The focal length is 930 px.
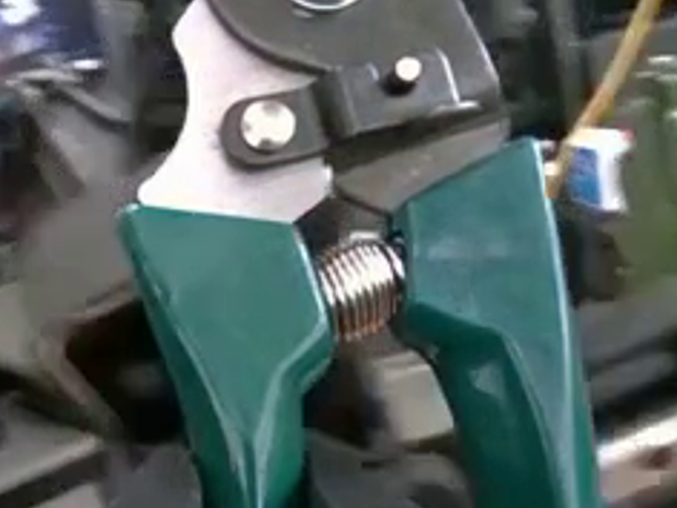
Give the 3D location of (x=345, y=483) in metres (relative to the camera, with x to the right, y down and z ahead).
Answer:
(0.001, 0.023, 0.094)

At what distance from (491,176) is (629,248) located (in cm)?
40.0

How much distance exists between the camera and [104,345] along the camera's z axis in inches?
6.58

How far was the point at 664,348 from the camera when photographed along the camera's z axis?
175 mm

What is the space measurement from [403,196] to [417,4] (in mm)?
23

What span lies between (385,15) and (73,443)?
94.9 centimetres

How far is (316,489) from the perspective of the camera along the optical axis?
3.60 inches

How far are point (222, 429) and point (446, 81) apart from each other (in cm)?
4.7

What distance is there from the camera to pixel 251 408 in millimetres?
98

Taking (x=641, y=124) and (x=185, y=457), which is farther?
(x=641, y=124)

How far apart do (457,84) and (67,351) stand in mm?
90

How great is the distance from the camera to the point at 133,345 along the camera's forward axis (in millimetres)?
170

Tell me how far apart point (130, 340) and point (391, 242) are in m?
0.077

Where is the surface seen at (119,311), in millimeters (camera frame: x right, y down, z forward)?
(-40, 10, 164)

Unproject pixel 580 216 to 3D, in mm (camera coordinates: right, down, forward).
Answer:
(555, -82, 2328)

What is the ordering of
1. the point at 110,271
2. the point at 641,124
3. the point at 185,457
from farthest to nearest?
the point at 641,124 > the point at 110,271 > the point at 185,457

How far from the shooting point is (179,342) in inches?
3.94

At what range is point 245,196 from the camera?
4.20 inches

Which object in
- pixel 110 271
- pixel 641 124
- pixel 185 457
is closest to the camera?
pixel 185 457

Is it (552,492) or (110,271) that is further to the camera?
(110,271)

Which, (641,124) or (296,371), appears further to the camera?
(641,124)

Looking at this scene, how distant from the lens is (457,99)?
11.1 centimetres

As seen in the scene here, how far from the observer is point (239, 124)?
0.108 m
